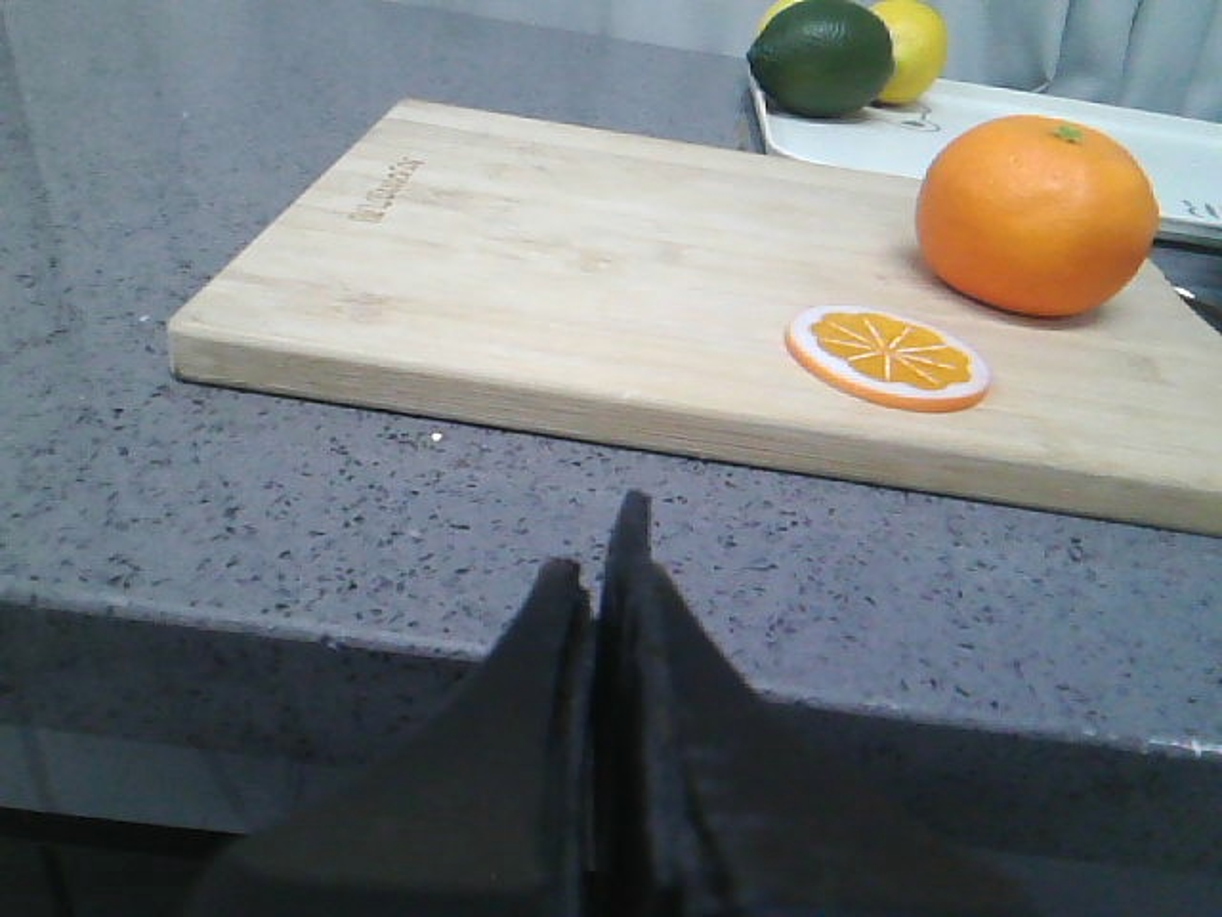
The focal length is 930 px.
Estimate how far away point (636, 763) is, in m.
0.084
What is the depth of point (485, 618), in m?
0.190
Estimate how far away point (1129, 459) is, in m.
0.249
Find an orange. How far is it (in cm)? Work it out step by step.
Location: (1037, 211)
Endpoints: (1005, 309), (1067, 122)
Span in pixels = √((1067 − 1005)² + (309 − 122)²) = 197 px
Physical span ≈ 6.5 cm
Distance = focal length × physical span / span in pixels = 930 × 6.5 / 197 = 30.7 cm
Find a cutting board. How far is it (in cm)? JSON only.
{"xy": [485, 268], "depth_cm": 29.6}
